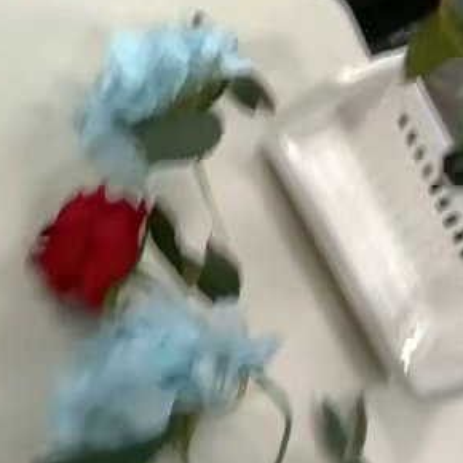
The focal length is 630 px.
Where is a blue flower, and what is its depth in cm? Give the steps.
Position in the image: (134, 375)
Endpoints: (54, 411), (240, 323)
Size in pixels = sqrt((240 - 54)^2 + (411 - 323)^2) = 206 px
True size: about 13.2 cm
Distance from the camera = focal length * true size / size in pixels = 630 * 13.2 / 206 = 40.4 cm
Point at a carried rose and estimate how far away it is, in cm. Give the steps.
Position in the image: (91, 245)
Endpoints: (54, 289), (128, 201)
Size in pixels = sqrt((128 - 54)^2 + (289 - 201)^2) = 115 px
True size: about 7.6 cm
Distance from the camera = focal length * true size / size in pixels = 630 * 7.6 / 115 = 41.6 cm
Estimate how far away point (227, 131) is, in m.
0.670
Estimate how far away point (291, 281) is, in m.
0.655
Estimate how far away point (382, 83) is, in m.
0.814
